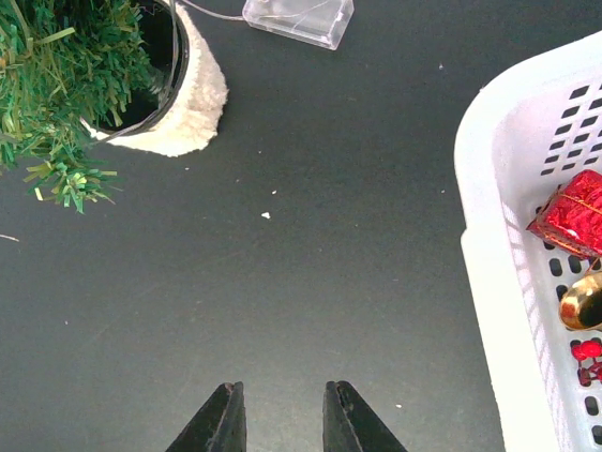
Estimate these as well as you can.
The axial distance from the jaws to the red present is 12.7 cm.
Relative to where the jaws point in the wrist view, the white perforated plastic basket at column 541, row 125 is 4.4 cm up.
The fingertips would draw even with the white perforated plastic basket after a forward move of 12.4 cm.
The left-right offset of the white perforated plastic basket with respect to the end effector is 11.6 cm right.
The red present is positioned to the gripper's right.
